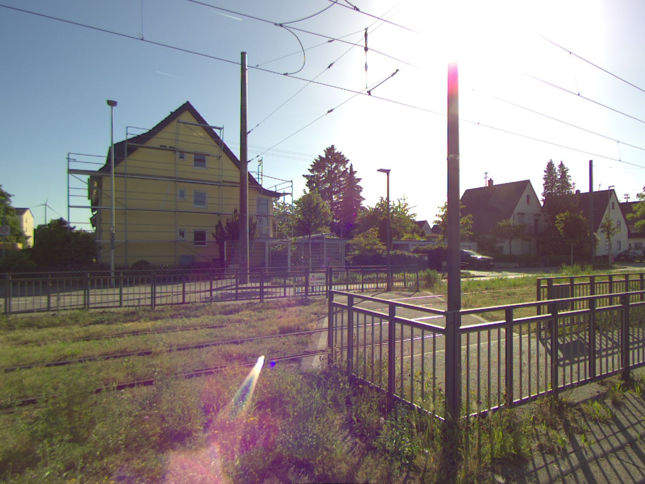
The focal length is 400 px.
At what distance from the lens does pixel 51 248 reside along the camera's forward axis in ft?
66.6

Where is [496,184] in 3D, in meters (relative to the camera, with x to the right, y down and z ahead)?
(21.54, -6.83, 48.59)

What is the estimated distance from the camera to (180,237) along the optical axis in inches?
1132

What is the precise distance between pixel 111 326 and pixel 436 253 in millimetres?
26757

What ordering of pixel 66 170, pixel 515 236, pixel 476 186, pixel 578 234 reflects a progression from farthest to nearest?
pixel 476 186 → pixel 515 236 → pixel 578 234 → pixel 66 170

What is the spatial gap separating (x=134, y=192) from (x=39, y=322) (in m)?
20.4

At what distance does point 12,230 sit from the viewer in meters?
24.5

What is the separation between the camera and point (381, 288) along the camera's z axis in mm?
15490

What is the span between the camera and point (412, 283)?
16214mm

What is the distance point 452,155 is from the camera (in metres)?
3.33

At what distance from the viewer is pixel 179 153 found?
29028 mm

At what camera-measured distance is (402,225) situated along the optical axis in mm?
52832

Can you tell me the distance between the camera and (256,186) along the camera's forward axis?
31168mm

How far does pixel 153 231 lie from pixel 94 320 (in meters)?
19.9

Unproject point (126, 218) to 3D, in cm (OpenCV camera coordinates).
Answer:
(-1305, -147, 2695)

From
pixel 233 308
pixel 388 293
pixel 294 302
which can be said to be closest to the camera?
pixel 233 308

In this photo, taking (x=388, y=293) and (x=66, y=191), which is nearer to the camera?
(x=388, y=293)

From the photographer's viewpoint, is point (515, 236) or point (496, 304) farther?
point (515, 236)

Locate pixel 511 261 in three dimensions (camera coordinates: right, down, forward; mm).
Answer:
(17729, 1747, 36670)

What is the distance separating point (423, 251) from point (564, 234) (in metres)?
13.7

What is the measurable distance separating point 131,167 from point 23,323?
20.8 metres

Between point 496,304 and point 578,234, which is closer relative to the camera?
point 496,304

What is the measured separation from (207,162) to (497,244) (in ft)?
105
